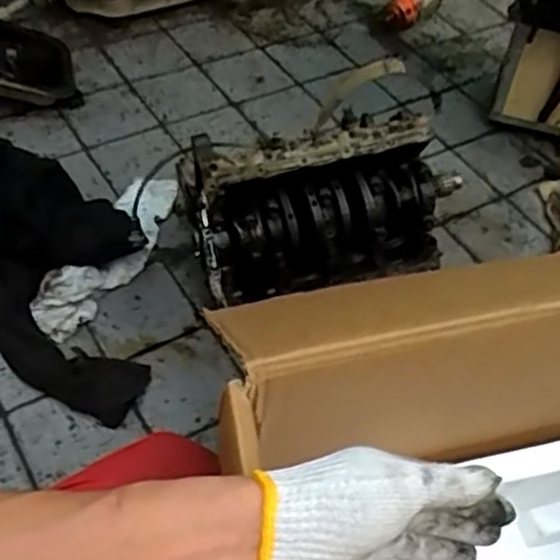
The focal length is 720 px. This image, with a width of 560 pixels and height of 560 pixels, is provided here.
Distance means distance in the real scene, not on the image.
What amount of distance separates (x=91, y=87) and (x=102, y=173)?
267 millimetres

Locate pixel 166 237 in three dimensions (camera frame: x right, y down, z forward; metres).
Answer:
(-0.188, -0.069, 1.199)

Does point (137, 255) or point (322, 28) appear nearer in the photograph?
point (137, 255)

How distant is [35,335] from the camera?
103.6 centimetres

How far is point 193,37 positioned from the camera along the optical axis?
1.646 m

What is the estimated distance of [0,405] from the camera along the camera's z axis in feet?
3.163

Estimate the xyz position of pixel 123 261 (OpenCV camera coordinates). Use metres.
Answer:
(-0.243, -0.028, 1.121)

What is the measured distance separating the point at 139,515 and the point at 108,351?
688mm

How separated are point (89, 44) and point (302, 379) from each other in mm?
1293

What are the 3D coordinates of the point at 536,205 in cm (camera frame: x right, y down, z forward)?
(46.4, -13.4, 128.7)

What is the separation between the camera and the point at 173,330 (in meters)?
1.066

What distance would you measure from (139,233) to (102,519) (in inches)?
29.13

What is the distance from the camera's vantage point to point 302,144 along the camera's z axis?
0.968 meters

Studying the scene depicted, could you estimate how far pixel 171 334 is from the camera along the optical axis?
41.85 inches

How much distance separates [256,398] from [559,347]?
26.2 cm

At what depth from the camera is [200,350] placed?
1.052m

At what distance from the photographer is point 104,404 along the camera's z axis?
969 millimetres

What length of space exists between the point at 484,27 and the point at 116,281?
1.108 meters

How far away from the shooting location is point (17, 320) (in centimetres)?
104.4

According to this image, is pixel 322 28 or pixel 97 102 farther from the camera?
pixel 322 28

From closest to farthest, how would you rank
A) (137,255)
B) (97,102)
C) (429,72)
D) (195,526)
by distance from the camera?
(195,526) < (137,255) < (97,102) < (429,72)

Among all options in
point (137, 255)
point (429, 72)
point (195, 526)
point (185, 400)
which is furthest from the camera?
point (429, 72)

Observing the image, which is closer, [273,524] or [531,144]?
[273,524]
